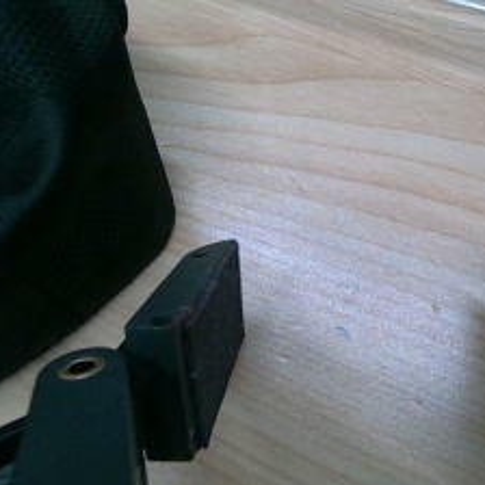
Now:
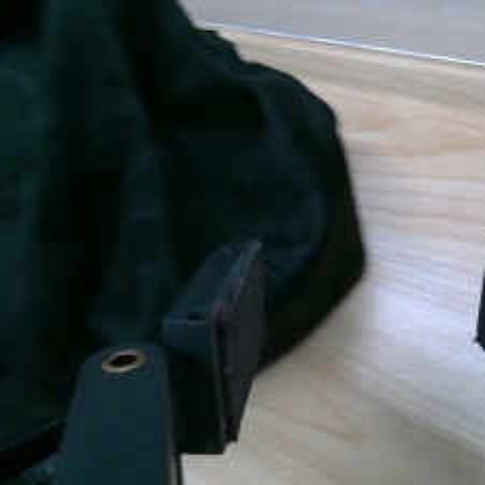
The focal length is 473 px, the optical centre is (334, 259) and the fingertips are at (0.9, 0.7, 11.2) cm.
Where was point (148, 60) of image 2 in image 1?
out of view
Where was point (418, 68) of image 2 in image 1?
out of view
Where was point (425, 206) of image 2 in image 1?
[265, 150]
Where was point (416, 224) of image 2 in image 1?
[250, 173]
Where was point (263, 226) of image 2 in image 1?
out of view
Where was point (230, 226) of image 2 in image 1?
out of view
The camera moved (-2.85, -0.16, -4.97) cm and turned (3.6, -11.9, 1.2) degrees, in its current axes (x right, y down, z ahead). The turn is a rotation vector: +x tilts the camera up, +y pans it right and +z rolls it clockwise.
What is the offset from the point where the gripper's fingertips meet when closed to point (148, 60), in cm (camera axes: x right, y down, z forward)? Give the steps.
Same point in image 1: out of view, so can't triangulate
Depth ≈ 13.0 cm
Right of the camera = (x - centre x) · depth / focal length = (148 - 334) · 13.0 / 473 = -5.1 cm
Down from the camera = (y - centre y) · depth / focal length = (60 - 259) · 13.0 / 473 = -5.5 cm
Offset = (right, down, depth) - fingertips = (-5.1, -5.5, 13.0) - (0.9, 0.7, 11.2) = (-6.0, -6.2, 1.8) cm
Between the fingers? no
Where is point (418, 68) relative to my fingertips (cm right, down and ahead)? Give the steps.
Same point in image 1: out of view, so can't triangulate
Depth ≈ 23.8 cm
Right of the camera = (x - centre x) · depth / focal length = (418 - 334) · 23.8 / 473 = 4.2 cm
Down from the camera = (y - centre y) · depth / focal length = (68 - 259) · 23.8 / 473 = -9.6 cm
Offset = (right, down, depth) - fingertips = (4.2, -9.6, 23.8) - (0.9, 0.7, 11.2) = (3.3, -10.3, 12.6) cm
Between the fingers? no
